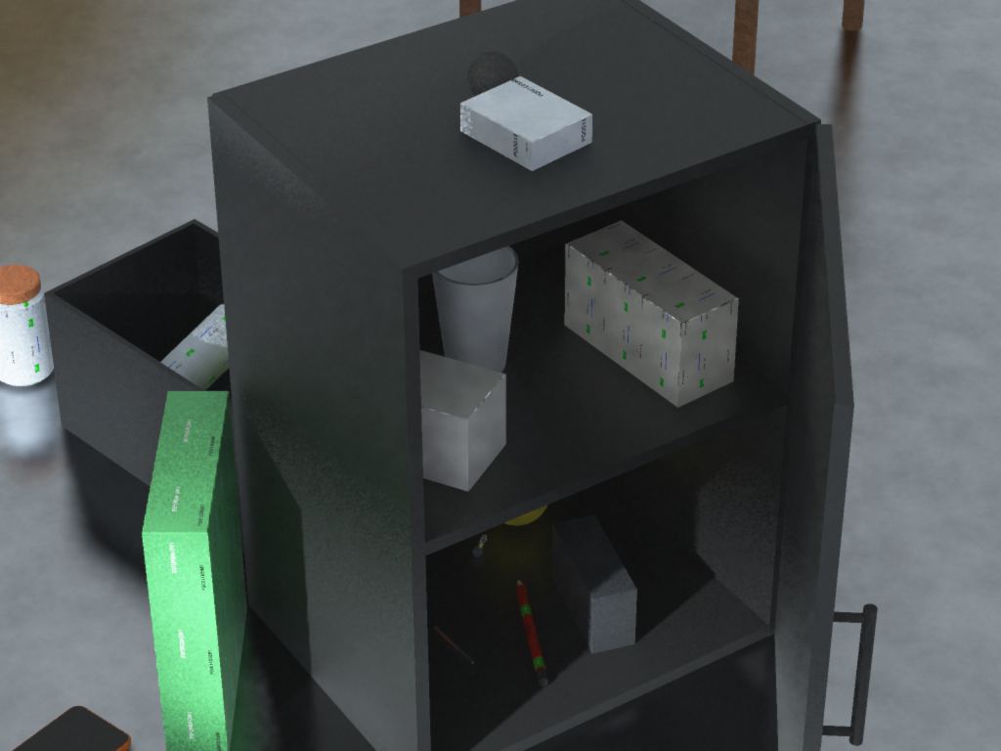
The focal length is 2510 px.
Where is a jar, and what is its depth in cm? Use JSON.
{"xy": [23, 328], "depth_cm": 268.7}
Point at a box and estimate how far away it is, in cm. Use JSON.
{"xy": [650, 313], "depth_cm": 219.6}
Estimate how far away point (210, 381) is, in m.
2.590
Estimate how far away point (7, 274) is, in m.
2.693
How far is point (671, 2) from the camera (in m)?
3.462
